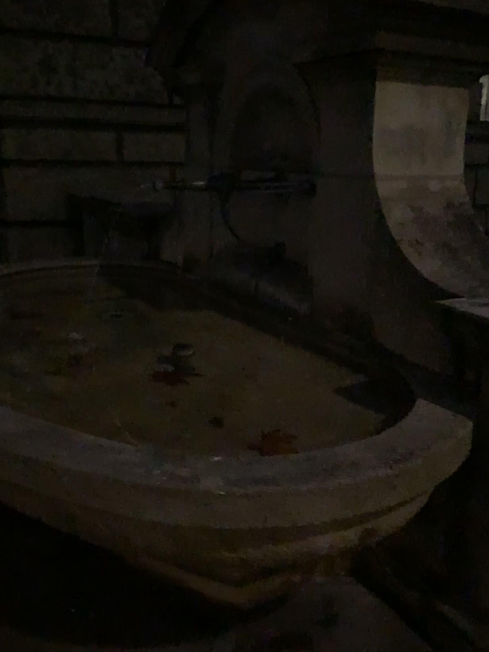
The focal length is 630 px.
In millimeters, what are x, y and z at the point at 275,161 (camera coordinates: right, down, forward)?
(133, -706, 2720)

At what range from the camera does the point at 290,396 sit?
8.97 ft

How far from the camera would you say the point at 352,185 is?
211 centimetres

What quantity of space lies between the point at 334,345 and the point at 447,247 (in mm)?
544

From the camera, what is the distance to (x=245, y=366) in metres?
3.12

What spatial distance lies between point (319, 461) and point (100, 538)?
57 cm

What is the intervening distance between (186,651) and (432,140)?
1.80 m

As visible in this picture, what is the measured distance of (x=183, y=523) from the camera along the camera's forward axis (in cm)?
131

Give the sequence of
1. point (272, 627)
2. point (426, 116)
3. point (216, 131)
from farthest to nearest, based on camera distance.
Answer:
point (216, 131) > point (426, 116) > point (272, 627)

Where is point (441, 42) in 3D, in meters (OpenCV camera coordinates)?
(0.60, -0.87, 1.93)

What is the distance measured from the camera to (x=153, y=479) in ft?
4.27

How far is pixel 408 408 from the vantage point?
1966 millimetres

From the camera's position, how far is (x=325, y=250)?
7.62ft

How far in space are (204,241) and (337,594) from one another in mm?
1897

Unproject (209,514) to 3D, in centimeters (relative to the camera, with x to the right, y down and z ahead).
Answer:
(-7, 38, 128)

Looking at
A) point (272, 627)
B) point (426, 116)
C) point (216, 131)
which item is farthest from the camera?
point (216, 131)

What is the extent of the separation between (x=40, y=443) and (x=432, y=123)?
63.0 inches

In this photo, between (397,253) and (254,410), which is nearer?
(397,253)

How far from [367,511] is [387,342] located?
2.50 ft

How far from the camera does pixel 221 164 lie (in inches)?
120

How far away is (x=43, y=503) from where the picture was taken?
1.55 metres

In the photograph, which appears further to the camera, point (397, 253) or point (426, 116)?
point (426, 116)
